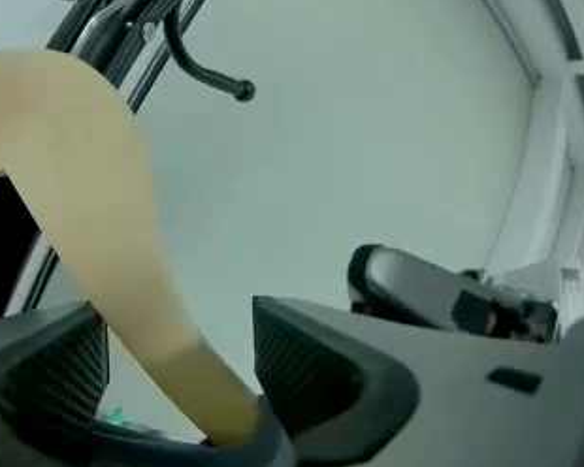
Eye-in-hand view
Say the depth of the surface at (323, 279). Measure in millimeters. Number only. 830
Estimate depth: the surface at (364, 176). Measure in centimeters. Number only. 80.5
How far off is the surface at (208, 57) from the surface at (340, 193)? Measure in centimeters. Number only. 47.4
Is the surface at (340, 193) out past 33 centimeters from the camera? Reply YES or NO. YES
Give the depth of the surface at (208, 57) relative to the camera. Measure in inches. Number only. 20.1
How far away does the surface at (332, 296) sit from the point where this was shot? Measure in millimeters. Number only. 869
